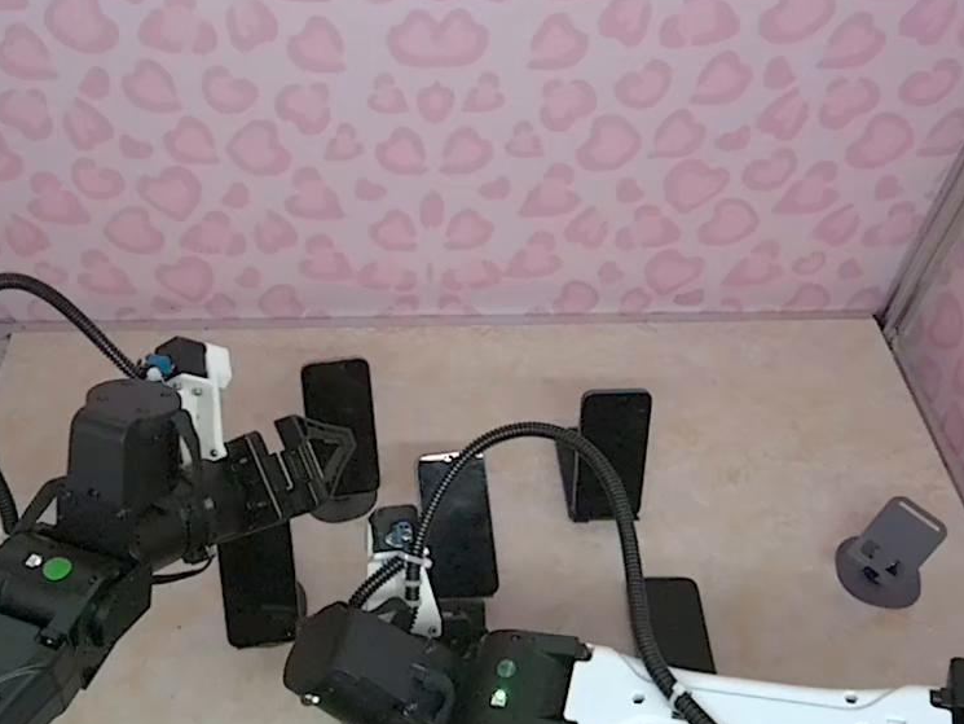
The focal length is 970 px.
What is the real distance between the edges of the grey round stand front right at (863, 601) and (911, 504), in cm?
10.8
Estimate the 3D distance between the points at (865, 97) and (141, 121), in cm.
77.6
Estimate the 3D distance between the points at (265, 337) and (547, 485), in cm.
40.2
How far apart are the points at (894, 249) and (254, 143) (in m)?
0.790
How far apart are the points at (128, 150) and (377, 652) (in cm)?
72.4
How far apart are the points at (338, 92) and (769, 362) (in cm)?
62.3
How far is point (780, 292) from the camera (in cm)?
124.6
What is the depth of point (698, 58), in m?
0.999
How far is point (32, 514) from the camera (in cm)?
58.3
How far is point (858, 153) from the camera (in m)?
1.093
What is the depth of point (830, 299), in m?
1.255
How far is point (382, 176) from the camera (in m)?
1.105
